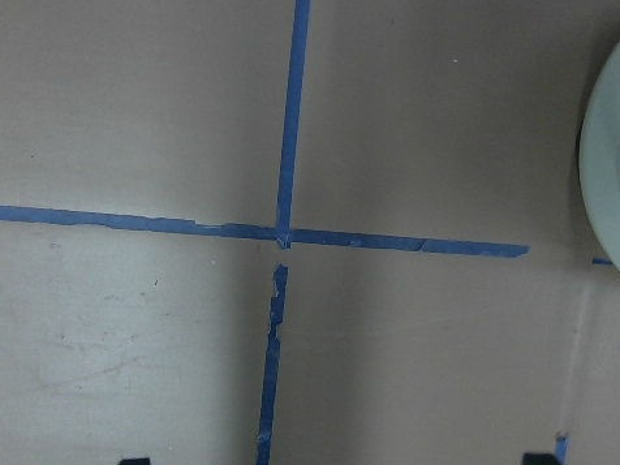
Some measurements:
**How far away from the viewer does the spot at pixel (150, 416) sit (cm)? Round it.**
Roughly 44 centimeters.

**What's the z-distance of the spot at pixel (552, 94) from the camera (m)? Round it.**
Close to 0.44 meters.

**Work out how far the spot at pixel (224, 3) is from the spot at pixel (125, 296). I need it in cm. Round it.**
The distance is about 21 centimeters.

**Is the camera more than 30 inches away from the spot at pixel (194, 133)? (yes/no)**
no

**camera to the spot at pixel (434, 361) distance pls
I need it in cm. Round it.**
46 centimeters or so.

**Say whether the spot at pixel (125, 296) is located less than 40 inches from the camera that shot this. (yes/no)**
yes

